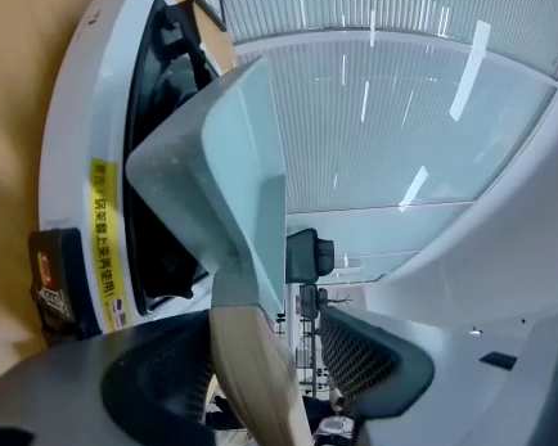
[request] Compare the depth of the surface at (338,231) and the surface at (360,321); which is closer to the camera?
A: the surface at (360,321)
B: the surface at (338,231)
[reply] A
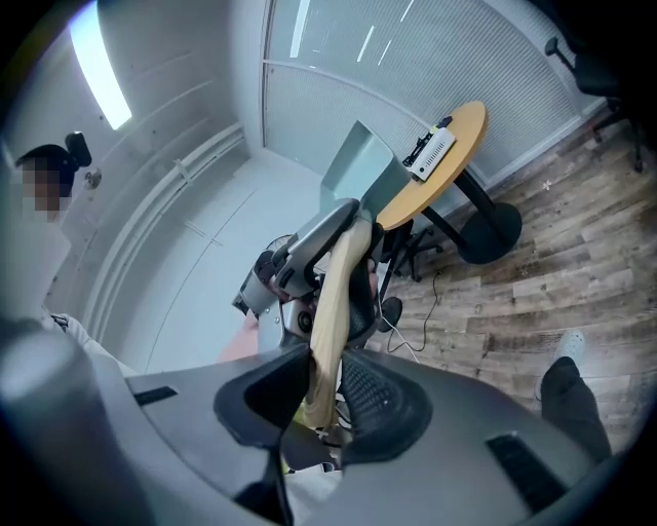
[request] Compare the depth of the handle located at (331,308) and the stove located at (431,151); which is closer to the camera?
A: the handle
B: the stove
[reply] A
